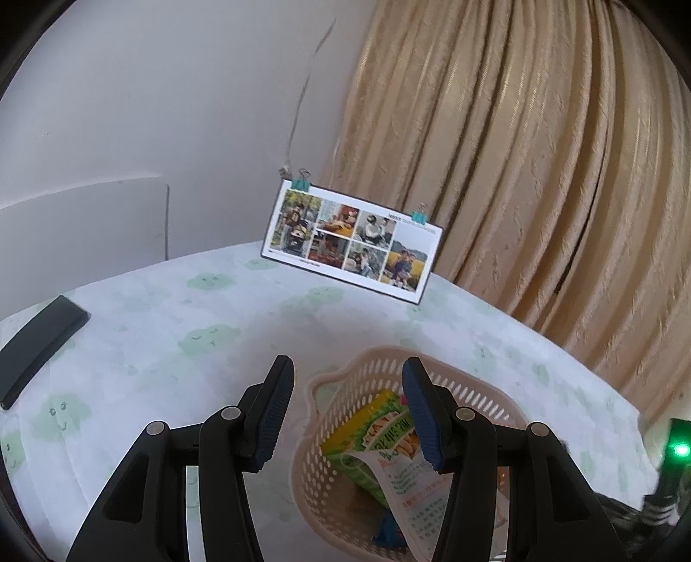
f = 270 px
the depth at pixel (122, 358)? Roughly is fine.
Looks like 18 centimeters.
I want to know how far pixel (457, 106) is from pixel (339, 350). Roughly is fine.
About 91 centimeters.
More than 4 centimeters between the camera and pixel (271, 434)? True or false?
true
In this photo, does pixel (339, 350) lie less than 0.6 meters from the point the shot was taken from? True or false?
true
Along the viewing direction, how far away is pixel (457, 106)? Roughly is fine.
The camera is 70 centimeters from pixel (457, 106).
